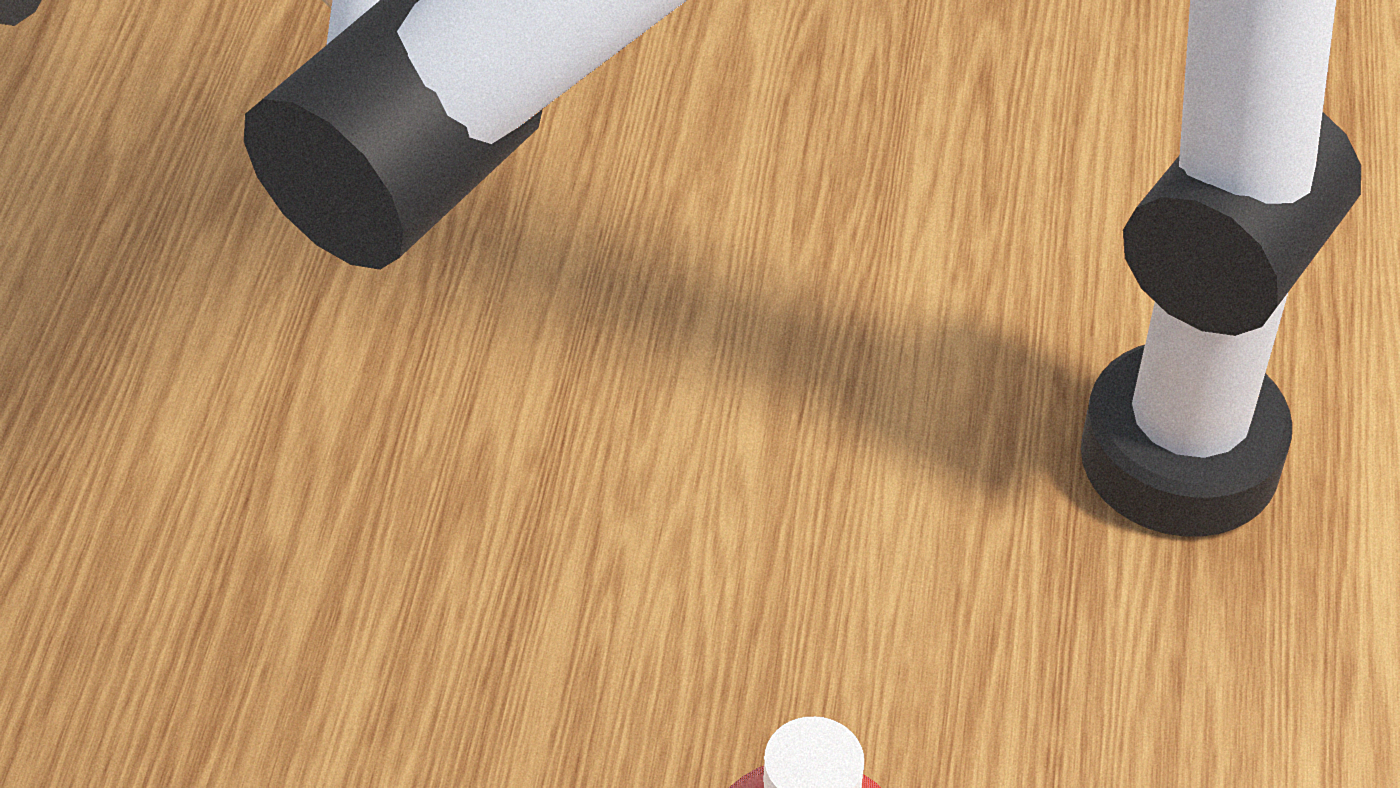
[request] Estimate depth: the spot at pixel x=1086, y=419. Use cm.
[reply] Roughly 102.3 cm
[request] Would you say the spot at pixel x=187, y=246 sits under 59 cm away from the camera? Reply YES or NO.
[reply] NO
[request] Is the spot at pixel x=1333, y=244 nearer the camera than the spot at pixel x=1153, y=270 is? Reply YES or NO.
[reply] NO
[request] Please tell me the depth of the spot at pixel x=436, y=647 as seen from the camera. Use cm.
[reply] Roughly 97.7 cm
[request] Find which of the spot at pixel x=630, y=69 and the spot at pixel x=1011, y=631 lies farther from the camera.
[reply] The spot at pixel x=630, y=69
